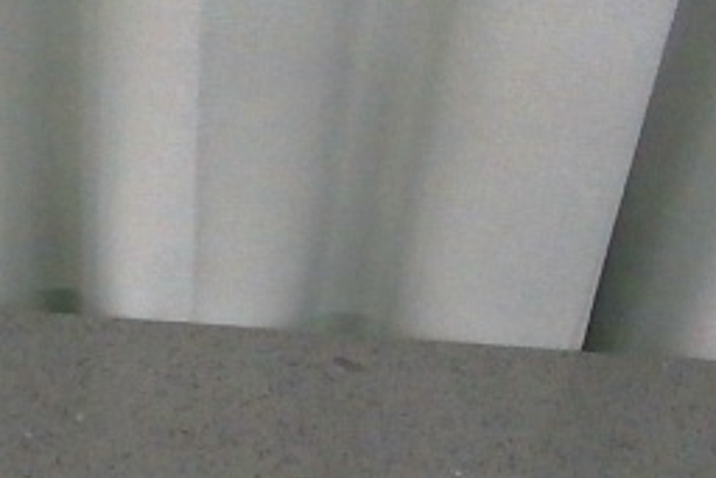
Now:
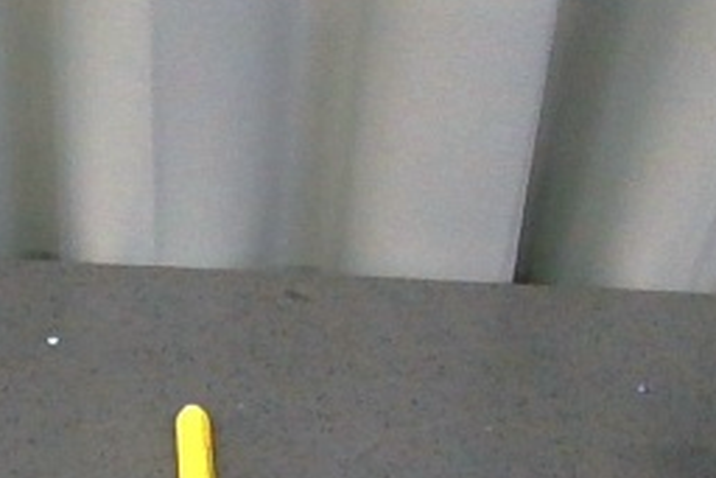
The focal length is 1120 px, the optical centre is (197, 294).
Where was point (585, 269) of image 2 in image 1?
[660, 337]
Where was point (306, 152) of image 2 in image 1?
[359, 199]
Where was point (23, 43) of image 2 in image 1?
[50, 76]
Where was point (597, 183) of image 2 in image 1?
[680, 241]
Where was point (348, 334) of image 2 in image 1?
[406, 412]
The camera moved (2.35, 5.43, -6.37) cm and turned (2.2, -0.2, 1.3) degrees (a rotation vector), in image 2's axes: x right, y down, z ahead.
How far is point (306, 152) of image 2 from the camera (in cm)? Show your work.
Match in image 1: (359, 199)
Lens distortion: small
With the camera's turn undone = (359, 199) rotated by (-2.2, 0.2, -1.3) degrees = (361, 238)
Disparity in y = 238 − 152 = 86 px
Pixels from centre = 238 − 294 = -56 px
Depth = (focal length × move down − pixels from centre × move ahead) / disparity = (1120 × 5.43 − (-56) × (-6.37)) / 86 = (6081.6 − 356.72) / 86 = 5724.88 / 86 = 66.6 cm
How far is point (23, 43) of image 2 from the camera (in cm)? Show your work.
Match in image 1: (50, 76)
Lens distortion: small
With the camera's turn undone = (50, 76) rotated by (-2.2, 0.2, -1.3) degrees = (51, 124)
Disparity in y = 124 − 43 = 81 px
Pixels from centre = 124 − 294 = -170 px
Depth = (focal length × move down − pixels from centre × move ahead) / disparity = (1120 × 5.43 − (-170) × (-6.37)) / 81 = (6081.6 − 1082.9) / 81 = 4998.7 / 81 = 61.7 cm
